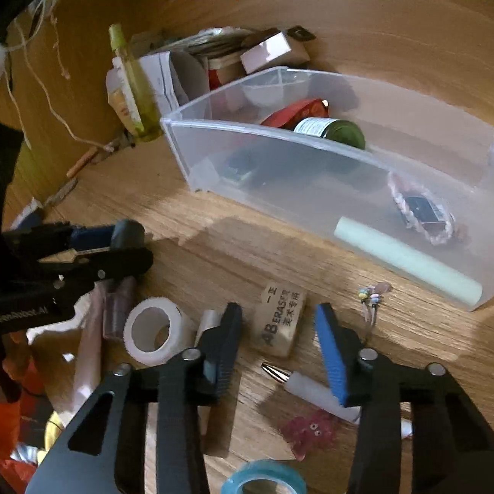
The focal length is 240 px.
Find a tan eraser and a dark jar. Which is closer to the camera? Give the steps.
Tan eraser: at (279, 323), depth ≈ 11.7 cm
Dark jar: at (331, 133), depth ≈ 14.8 cm
Depths: 11.7 < 14.8
Answer: tan eraser
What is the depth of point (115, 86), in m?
0.235
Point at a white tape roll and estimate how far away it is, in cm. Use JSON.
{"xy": [152, 330], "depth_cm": 11.7}
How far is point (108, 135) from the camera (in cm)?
34.3
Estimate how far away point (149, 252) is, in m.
0.138
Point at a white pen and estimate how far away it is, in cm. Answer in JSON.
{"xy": [312, 388], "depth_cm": 9.7}
